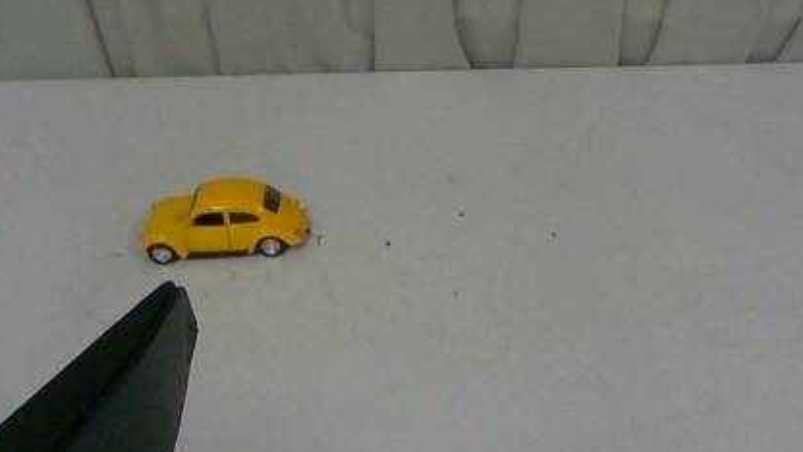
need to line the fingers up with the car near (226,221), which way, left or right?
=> Left
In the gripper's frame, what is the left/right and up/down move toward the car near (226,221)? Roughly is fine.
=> Left: 12 cm; down: 21 cm
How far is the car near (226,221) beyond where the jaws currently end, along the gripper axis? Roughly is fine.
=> 29 cm
